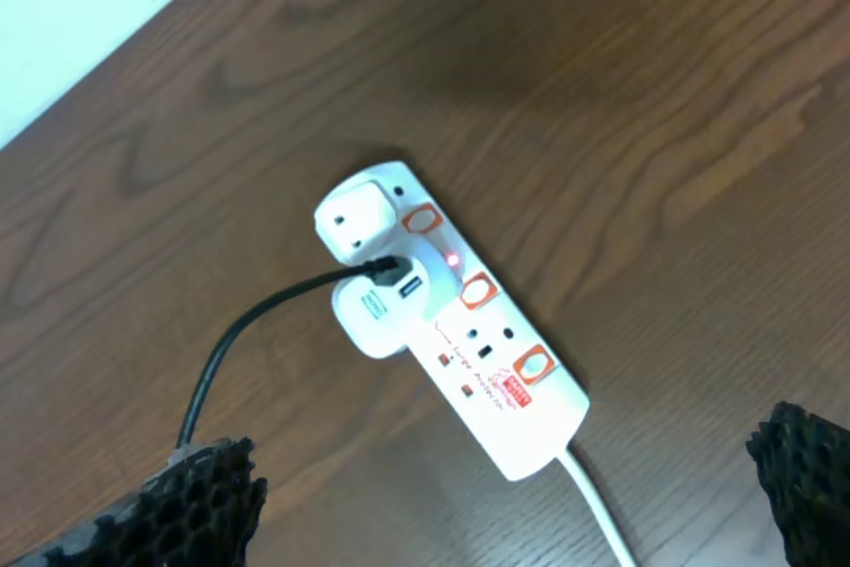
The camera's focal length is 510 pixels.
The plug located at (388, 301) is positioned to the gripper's left.
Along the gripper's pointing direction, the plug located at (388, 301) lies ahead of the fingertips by 173 mm.
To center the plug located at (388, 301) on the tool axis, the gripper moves 54 mm left and 53 mm down.
